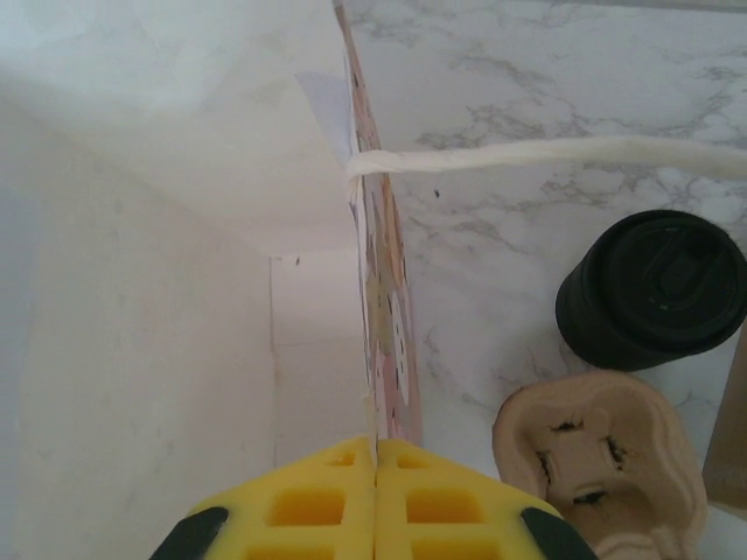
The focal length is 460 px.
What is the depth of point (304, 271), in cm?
36.6
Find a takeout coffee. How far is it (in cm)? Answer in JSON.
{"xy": [654, 288], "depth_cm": 25.8}
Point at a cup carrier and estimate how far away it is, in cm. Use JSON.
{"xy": [597, 450], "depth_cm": 29.9}
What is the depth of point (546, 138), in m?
0.399
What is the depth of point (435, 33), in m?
0.445
